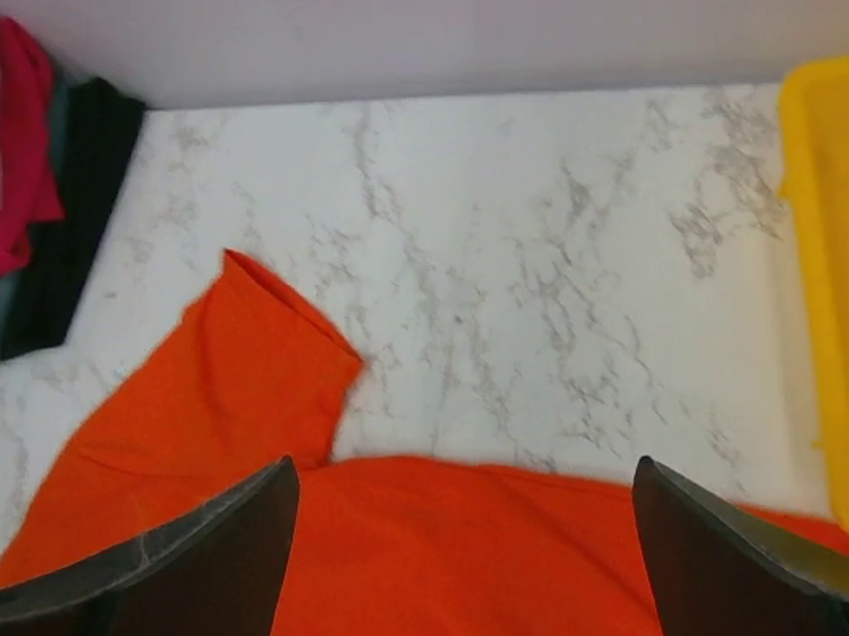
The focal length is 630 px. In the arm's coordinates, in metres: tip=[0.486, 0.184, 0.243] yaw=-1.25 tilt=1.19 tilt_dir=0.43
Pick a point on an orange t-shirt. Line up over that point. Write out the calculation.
Orange t-shirt: pixel (468, 630)
Where the gripper would land: (570, 543)
Error right in the image ≈ -0.059 m
Error up in the image ≈ -0.046 m
Image right, in the arm's axes = (cos(yaw), sin(yaw)) = (cos(-1.25), sin(-1.25)) = (0.315, -0.949)
Image up, in the arm's axes = (-sin(yaw), cos(yaw)) = (0.949, 0.315)
Move = error right × image right + error up × image up = -0.059 × (0.315, -0.949) + (-0.046) × (0.949, 0.315) = (-0.062, 0.042) m
New position = tip + move = (0.486, 0.184) + (-0.062, 0.042) = (0.424, 0.226) m
Length of the move = √((-0.062)² + 0.042²) = 0.075 m
Lined up before moving (within 0.02 m)? 0.075 ≥ 0.02, so no
